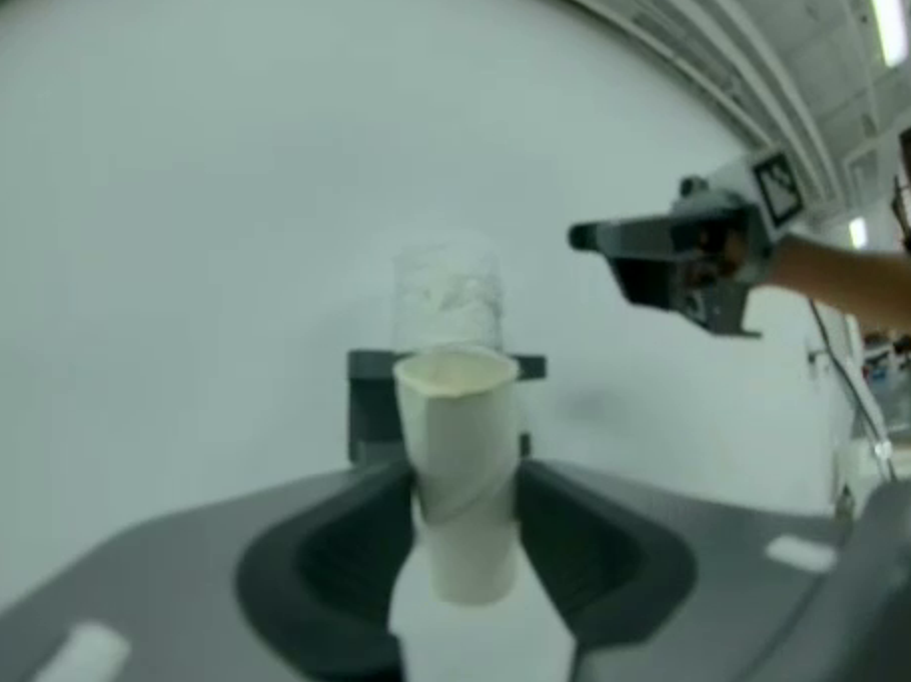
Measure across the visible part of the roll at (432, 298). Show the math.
True size ≈ 9.0 cm
Edges: (393, 298), (501, 298)
Size in pixels = 501 - 393 = 108 px
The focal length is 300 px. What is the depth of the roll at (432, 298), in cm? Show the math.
Depth = focal length · true size / size in pixels = 300 · 9.0 / 108 = 25.0 cm
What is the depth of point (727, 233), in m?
0.18
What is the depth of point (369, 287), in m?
0.31
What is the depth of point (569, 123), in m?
0.55
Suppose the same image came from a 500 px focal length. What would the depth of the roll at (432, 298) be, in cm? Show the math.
Depth = focal length · true size / size in pixels = 500 · 9.0 / 108 = 41.7 cm
